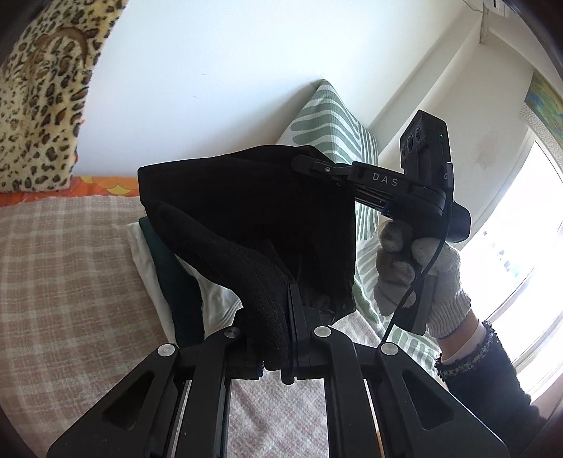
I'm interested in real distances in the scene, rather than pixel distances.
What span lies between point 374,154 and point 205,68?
84.4cm

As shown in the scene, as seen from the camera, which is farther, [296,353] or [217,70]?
[217,70]

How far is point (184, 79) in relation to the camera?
1.113ft

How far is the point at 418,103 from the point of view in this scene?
79.9 cm

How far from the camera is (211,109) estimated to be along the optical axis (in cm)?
44.2

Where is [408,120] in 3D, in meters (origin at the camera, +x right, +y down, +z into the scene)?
(0.679, -0.590, 0.868)

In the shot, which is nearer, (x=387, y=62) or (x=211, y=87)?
(x=211, y=87)

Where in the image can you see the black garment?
(253,218)

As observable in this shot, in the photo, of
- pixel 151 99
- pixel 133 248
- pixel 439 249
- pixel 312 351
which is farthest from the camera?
pixel 151 99

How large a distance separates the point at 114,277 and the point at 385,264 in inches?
12.18

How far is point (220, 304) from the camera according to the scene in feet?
0.654

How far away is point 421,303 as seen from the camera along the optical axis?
0.175m

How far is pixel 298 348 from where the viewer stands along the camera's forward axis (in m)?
0.072

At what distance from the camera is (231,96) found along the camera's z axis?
0.443 metres

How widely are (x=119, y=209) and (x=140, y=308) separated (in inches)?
6.82

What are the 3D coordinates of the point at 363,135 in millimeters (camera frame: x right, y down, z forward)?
(373, -430, 824)

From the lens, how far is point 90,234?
0.719 ft

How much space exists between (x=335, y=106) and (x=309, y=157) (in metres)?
0.509
